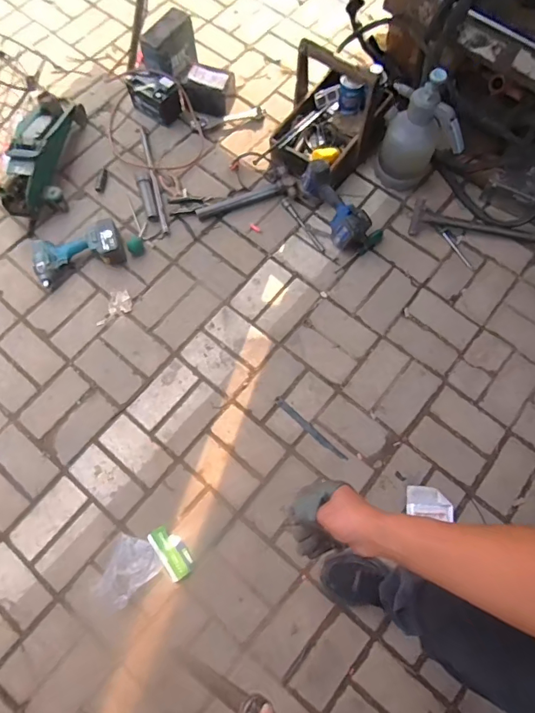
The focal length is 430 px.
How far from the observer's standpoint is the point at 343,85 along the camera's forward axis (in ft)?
4.022

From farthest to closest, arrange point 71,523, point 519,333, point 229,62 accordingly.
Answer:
point 229,62, point 519,333, point 71,523

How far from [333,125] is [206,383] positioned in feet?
2.799

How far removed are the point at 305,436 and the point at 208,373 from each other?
297mm

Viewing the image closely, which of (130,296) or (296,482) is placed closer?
(296,482)

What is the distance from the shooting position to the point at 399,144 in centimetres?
118.6

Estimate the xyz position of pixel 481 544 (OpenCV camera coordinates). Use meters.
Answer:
(0.198, 0.174, 0.394)

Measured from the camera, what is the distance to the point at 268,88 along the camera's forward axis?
4.600 feet

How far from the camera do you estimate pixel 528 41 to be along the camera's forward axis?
41.59 inches

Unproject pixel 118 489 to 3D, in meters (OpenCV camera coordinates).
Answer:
(-0.363, 0.324, 1.039)

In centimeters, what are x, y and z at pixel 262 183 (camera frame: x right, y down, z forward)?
(-1.4, -52.1, 128.6)

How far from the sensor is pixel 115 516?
1018 mm

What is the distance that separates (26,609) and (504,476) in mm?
1161

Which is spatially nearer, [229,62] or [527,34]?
[527,34]

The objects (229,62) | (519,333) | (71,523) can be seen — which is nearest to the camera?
(71,523)

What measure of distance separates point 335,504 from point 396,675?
0.684 meters

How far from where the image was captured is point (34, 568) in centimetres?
97.9

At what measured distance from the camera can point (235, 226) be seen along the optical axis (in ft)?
4.112

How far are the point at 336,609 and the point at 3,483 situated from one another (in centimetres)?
84.3

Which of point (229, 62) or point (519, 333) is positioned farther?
point (229, 62)

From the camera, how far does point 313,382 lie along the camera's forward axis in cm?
111.8

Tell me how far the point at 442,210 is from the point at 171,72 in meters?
0.941

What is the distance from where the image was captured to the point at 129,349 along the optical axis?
3.756 feet
